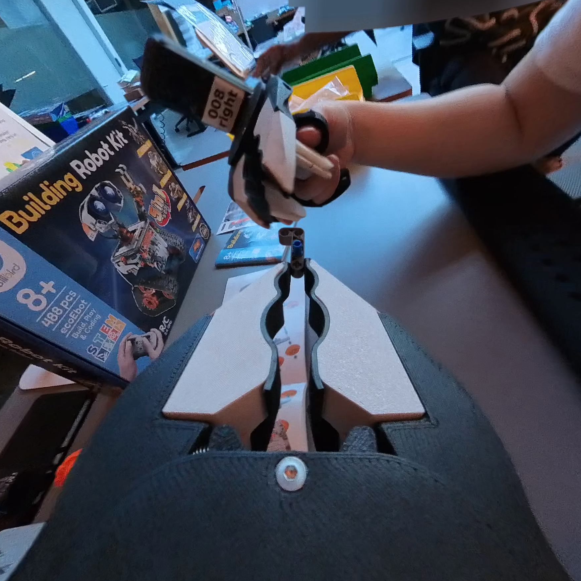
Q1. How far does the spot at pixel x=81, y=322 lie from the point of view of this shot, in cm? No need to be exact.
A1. Estimated at 28 cm.

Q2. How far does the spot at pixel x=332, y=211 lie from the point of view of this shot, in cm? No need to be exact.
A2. Estimated at 45 cm.

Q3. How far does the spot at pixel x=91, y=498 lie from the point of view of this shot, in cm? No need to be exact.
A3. Estimated at 5 cm.

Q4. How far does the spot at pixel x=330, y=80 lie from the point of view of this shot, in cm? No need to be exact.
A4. Estimated at 64 cm.

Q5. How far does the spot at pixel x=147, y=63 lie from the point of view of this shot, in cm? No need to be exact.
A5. Estimated at 20 cm.

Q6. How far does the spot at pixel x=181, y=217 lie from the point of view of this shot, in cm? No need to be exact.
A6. Estimated at 45 cm.

